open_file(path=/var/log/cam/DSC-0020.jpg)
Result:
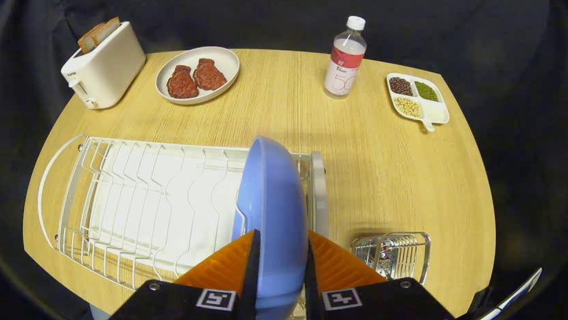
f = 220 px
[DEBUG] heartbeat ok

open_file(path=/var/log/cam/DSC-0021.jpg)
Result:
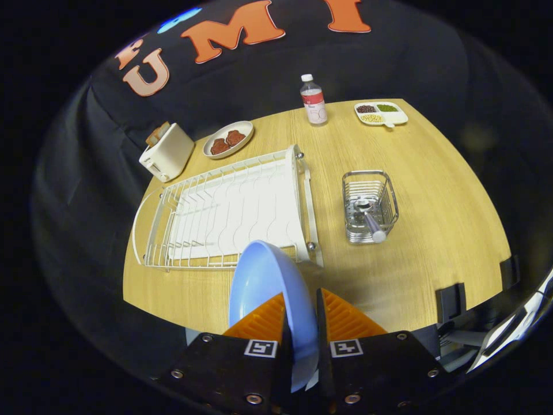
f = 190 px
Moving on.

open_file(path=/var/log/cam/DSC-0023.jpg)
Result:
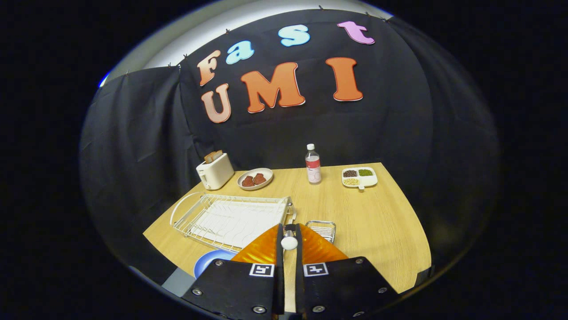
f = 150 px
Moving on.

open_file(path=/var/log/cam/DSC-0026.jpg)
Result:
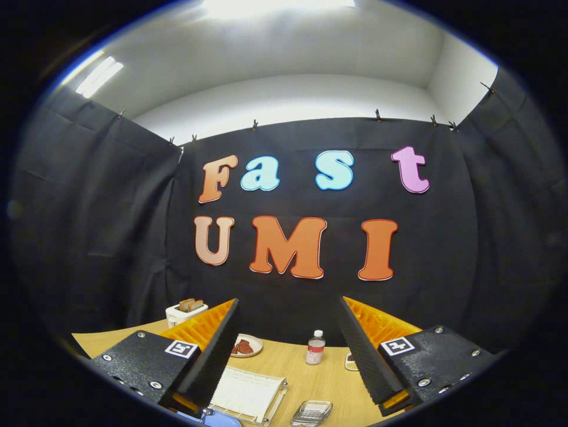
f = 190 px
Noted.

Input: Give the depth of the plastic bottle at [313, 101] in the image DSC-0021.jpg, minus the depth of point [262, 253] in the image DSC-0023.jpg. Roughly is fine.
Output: 33 cm.
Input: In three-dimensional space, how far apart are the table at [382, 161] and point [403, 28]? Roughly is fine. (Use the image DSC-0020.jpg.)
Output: 40 cm.
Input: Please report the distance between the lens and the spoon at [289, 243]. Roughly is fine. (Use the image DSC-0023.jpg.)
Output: 10 cm.
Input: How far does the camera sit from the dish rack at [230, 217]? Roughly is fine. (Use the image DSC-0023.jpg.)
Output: 47 cm.
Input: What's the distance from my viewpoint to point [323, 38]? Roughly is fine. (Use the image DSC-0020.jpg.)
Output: 49 cm.
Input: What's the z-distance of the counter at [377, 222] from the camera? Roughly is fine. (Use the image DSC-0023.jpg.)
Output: 33 cm.
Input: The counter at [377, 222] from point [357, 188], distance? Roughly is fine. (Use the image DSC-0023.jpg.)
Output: 20 cm.
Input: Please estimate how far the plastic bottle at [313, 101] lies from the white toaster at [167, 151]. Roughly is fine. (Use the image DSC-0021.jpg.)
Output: 48 cm.
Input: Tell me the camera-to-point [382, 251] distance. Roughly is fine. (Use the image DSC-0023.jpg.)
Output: 24 cm.
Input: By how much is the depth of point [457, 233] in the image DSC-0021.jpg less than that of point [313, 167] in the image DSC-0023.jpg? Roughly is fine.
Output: 36 cm.
